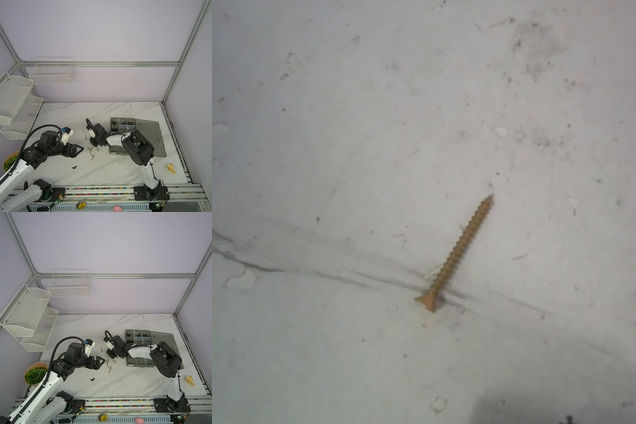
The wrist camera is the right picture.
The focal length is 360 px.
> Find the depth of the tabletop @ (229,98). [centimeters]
16.1 cm.
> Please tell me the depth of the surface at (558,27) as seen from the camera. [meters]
0.128 m.
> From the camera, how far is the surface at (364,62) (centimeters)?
14.8 cm.
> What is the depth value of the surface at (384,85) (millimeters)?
142 mm.
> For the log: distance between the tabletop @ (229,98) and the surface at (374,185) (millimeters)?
70 mm.
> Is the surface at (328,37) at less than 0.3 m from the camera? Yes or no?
Yes.
